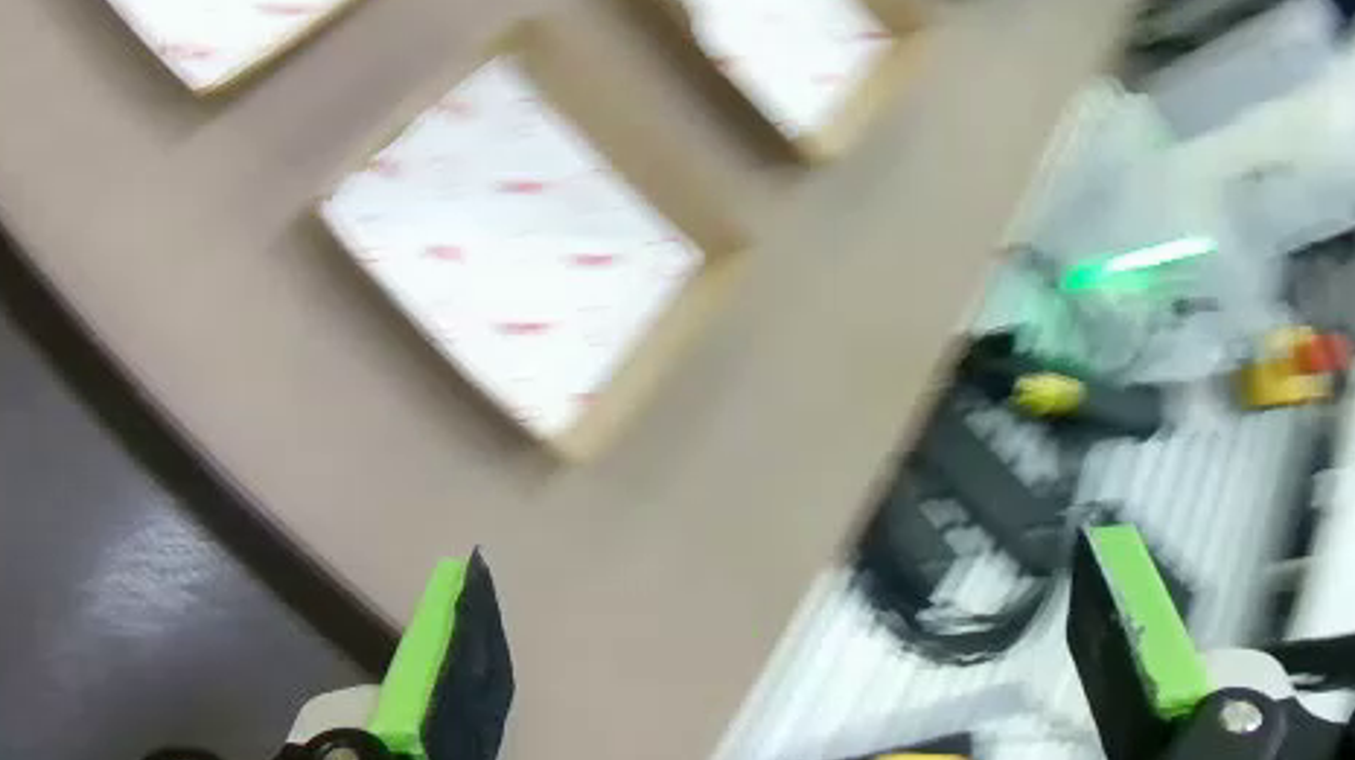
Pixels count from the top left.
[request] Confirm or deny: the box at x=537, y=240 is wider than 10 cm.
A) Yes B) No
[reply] A)
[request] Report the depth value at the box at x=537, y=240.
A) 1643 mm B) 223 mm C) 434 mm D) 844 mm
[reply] C)
